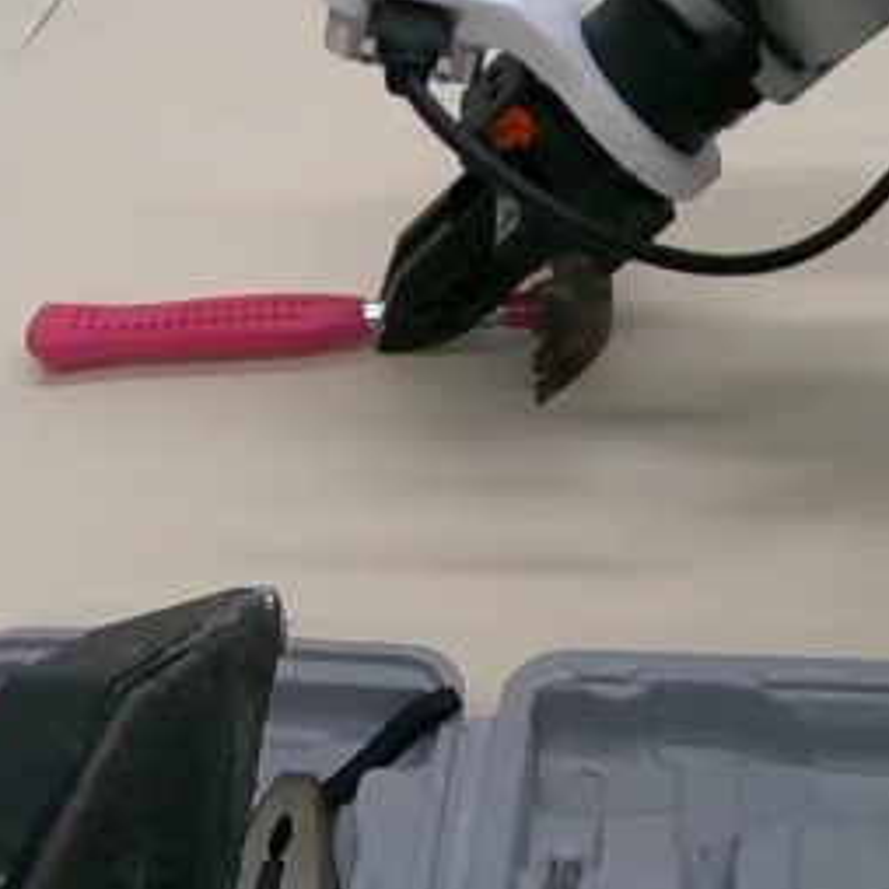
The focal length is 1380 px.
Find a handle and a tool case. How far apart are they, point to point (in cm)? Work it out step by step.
Handle: at (260, 323), depth ≈ 41.2 cm
Tool case: at (733, 803), depth ≈ 29.4 cm
Gap across the image ≈ 17.9 cm
Depth gap = 41.2 - 29.4 = 11.8 cm
Distance = √(gap across the image² + depth gap²) = √(17.9² + 11.8²) = 21.4 cm
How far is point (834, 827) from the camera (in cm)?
29.0
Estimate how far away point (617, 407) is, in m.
0.399
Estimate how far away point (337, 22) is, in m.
0.332
